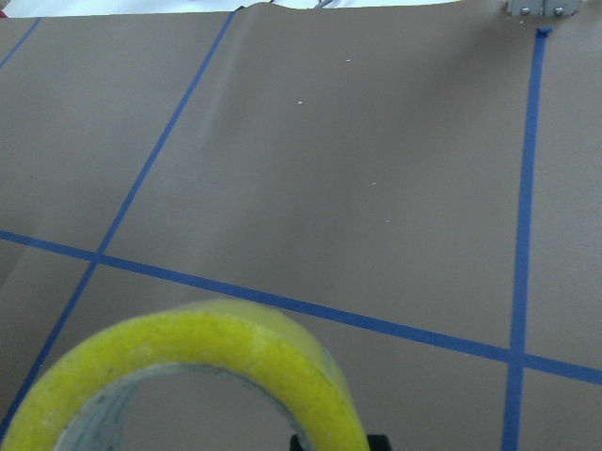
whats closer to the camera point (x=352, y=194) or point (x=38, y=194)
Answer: The closer one is point (x=352, y=194).
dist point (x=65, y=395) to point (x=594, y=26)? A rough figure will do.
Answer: I'd say 0.54 metres.
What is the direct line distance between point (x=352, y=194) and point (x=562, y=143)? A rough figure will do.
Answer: It comes to 0.19 metres.
